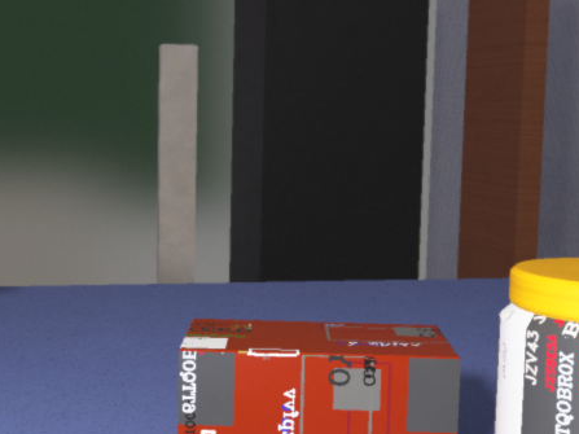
- Give the range difference of point (509, 64) relative to point (219, 356).
A: 188.9 cm B: 375.1 cm C: 744.7 cm D: 95.1 cm
- A
- Can you tell how far the box at (317, 408) is from the camera?
A: 94.7 cm B: 26.0 cm C: 49.6 cm
- C
- Is point (210, 285) more than 250 cm from where the picture was taken?
A: No B: Yes
- A
- Find the depth of point (526, 248).
A: 419.0 cm B: 741.7 cm C: 236.7 cm
- C
- Looking at this photo, what's the depth of point (560, 347)?
A: 25.5 cm B: 16.8 cm C: 59.3 cm D: 38.9 cm
- D
- How far away does point (571, 399) sit from the point where this was shot?
A: 38.8 cm B: 58.6 cm C: 25.6 cm
- A
- What's the straight distance from point (509, 64) over to the box at (317, 408)?
A: 435.0 cm B: 199.3 cm
- B
